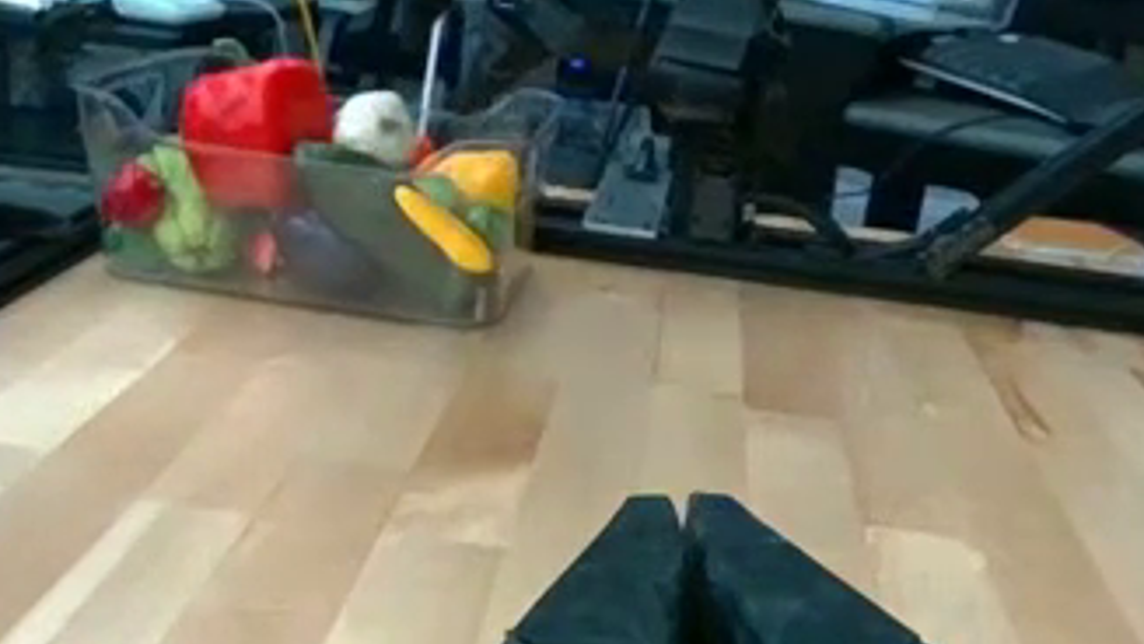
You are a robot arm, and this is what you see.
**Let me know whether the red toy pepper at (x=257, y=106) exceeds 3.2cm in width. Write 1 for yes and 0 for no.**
1

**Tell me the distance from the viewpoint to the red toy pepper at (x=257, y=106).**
About 60.2cm.

